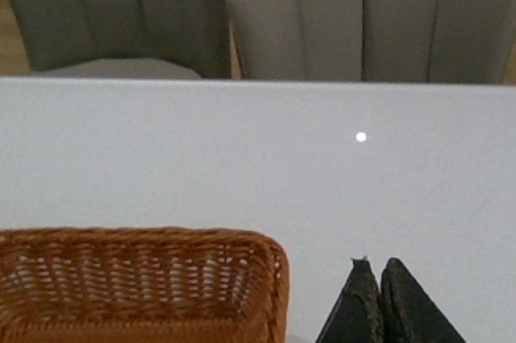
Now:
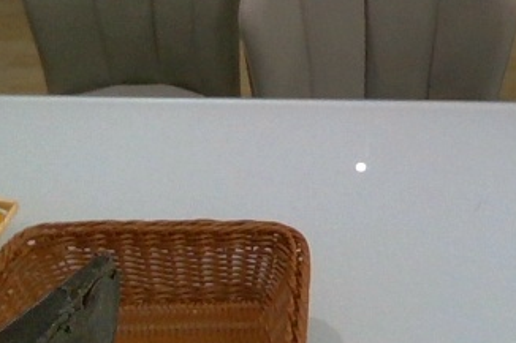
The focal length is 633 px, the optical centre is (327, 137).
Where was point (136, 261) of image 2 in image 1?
[96, 273]
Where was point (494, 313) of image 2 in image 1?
[497, 331]
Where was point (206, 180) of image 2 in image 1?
[184, 173]
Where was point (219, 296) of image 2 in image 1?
[189, 312]
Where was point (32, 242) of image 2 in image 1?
out of view
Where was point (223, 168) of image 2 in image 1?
[204, 158]
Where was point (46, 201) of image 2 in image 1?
[8, 196]
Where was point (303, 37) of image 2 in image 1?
[295, 11]
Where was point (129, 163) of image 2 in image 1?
[101, 152]
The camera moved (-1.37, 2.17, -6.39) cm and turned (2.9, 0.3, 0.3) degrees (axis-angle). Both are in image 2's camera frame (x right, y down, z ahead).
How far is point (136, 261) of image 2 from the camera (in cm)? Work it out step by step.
Same point in image 1: (96, 273)
Lens distortion: small
Without the rotation = (96, 273) rotated by (-2.9, -0.3, -0.3) degrees = (90, 308)
Shift in y = 308 − 261 = 47 px
Pixels from centre = 308 − 137 = 171 px
Depth = (focal length × move down − pixels from centre × move ahead) ÷ shift = (633 × 2.17 − 171 × (-6.39)) ÷ 47 = (1373.61 − (-1092.69)) ÷ 47 = 2466.3 ÷ 47 = 52.5 cm
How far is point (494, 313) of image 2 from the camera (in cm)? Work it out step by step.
Same point in image 1: (497, 331)
Lens distortion: small
Without the rotation = (497, 331) rotated by (-2.9, -0.3, -0.3) degrees = (497, 365)
Shift in y = 365 − 313 = 52 px
Pixels from centre = 365 − 137 = 228 px
Depth = (focal length × move down − pixels from centre × move ahead) ÷ shift = (633 × 2.17 − 228 × (-6.39)) ÷ 52 = (1373.61 − (-1456.92)) ÷ 52 = 2830.53 ÷ 52 = 54.4 cm
